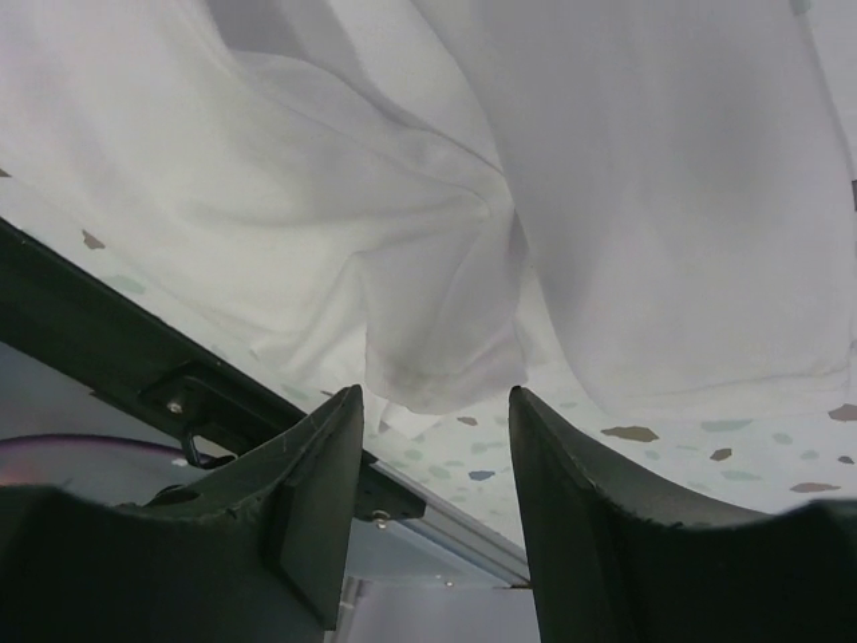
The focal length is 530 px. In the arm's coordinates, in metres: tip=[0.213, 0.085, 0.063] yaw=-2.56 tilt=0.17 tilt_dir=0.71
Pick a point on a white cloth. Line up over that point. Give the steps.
White cloth: pixel (664, 134)
Going straight down, the gripper lands at: (461, 262)
Gap right in the picture ≈ 0.052 m
Gap up in the picture ≈ 0.053 m
Picture right, in the arm's axes = (cos(yaw), sin(yaw)) = (cos(-2.56), sin(-2.56)) = (-0.836, -0.549)
Picture up, in the arm's axes = (-sin(yaw), cos(yaw)) = (0.549, -0.836)
Move = gap right × picture right + gap up × picture up = 0.052 × (-0.836, -0.549) + 0.053 × (0.549, -0.836) = (-0.014, -0.073) m
New position = tip + move = (0.213, 0.085) + (-0.014, -0.073) = (0.199, 0.012) m
Distance to move = √((-0.014)² + (-0.073)²) = 0.074 m
Lined up before the move (within 0.02 m)? 0.074 ≥ 0.02, so no
